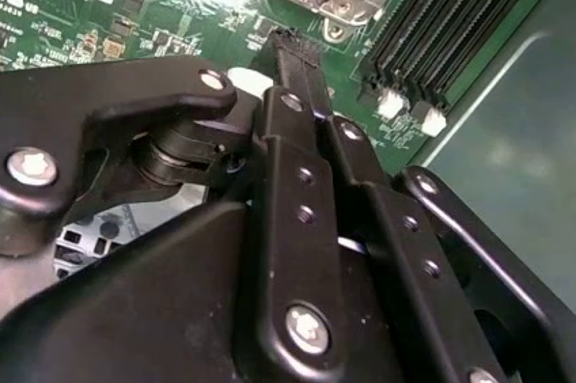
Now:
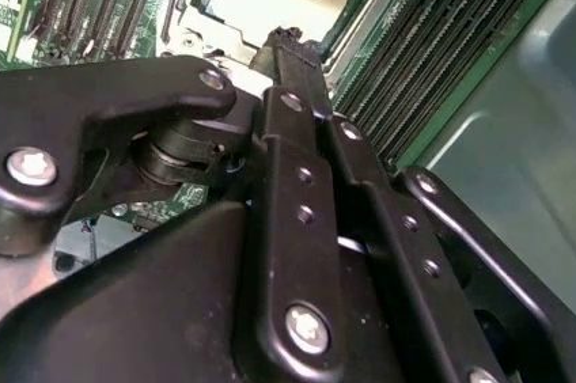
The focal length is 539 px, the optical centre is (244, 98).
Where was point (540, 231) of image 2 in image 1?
out of view
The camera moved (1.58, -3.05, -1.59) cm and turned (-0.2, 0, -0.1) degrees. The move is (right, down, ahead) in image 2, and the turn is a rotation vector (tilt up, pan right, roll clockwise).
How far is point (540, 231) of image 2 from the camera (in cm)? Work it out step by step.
In image 1: out of view, so can't triangulate
Estimated depth ≈ 16.5 cm
